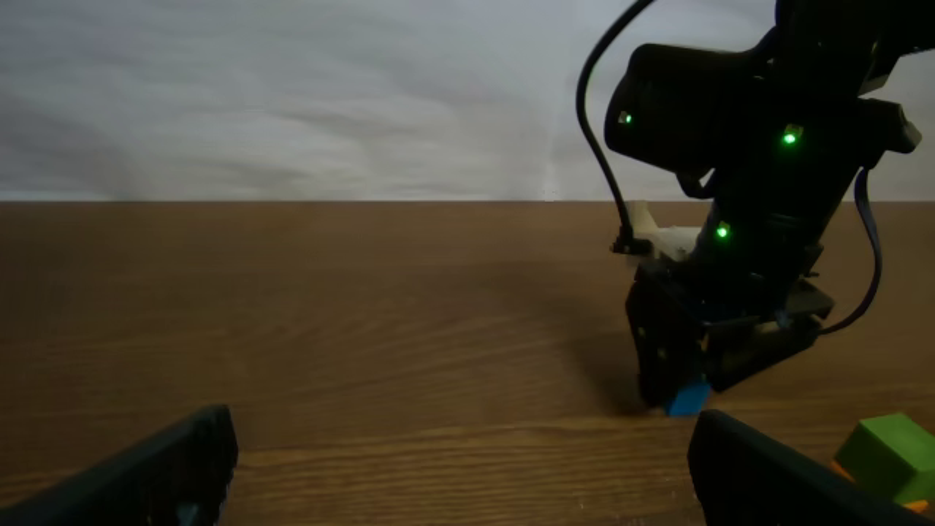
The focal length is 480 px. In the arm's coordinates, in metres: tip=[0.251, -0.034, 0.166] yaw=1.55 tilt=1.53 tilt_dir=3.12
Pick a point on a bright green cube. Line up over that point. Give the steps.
Bright green cube: at (890, 443)
Going straight down, the gripper lands: below the picture
Gap right in the picture ≈ 0.201 m
Gap up in the picture ≈ 0.095 m
Picture right, in the arm's axes = (cos(yaw), sin(yaw)) = (cos(1.55), sin(1.55)) = (0.021, 1.000)
Picture up, in the arm's axes = (-sin(yaw), cos(yaw)) = (-1.000, 0.021)
Move = gap right * picture right + gap up * picture up = 0.201 * (0.021, 1.000) + 0.095 * (-1.000, 0.021) = (-0.091, 0.203) m
New position = tip + move = (0.251, -0.034) + (-0.091, 0.203) = (0.160, 0.169) m
Length of the move = sqrt((-0.091)^2 + 0.203^2) = 0.222 m
Lined up before moving (within 0.02 m)? 0.222 >= 0.02, so no
